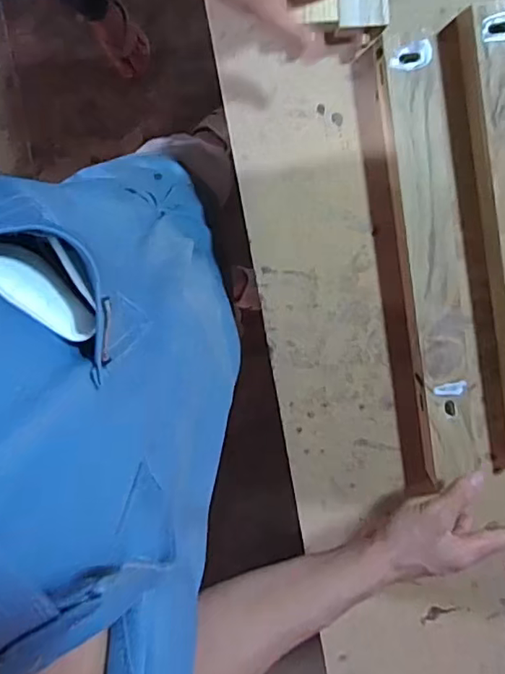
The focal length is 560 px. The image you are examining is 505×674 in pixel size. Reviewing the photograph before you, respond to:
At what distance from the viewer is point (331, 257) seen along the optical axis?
0.57 meters

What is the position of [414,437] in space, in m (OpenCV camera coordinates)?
(0.179, 0.105, 0.626)

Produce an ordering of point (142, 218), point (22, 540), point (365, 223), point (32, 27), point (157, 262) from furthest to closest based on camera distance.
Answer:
point (32, 27) > point (365, 223) > point (142, 218) > point (157, 262) > point (22, 540)

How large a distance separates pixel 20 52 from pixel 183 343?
1201 mm

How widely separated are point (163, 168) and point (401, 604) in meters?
0.57

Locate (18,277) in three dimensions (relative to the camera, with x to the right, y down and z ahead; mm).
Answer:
(-102, -28, 254)

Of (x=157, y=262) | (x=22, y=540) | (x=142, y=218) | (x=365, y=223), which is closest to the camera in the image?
(x=22, y=540)

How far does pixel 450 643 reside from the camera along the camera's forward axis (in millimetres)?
705

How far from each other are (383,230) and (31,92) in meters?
1.07

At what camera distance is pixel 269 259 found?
570 mm

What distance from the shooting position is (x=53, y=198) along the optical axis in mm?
363

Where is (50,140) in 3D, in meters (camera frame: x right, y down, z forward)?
(-0.485, -0.476, 1.324)

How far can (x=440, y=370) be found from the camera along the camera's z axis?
556 mm

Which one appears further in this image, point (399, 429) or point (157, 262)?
point (399, 429)

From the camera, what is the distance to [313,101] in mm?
519

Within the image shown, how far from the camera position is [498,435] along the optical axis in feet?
2.04

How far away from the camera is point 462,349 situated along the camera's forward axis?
0.55 meters

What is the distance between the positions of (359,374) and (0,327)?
44.3 cm

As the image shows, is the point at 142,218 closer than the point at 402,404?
Yes

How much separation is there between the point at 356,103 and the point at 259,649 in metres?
0.48

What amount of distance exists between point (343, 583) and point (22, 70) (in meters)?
1.27

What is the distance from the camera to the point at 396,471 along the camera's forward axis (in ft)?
2.10

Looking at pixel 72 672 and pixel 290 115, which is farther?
pixel 290 115
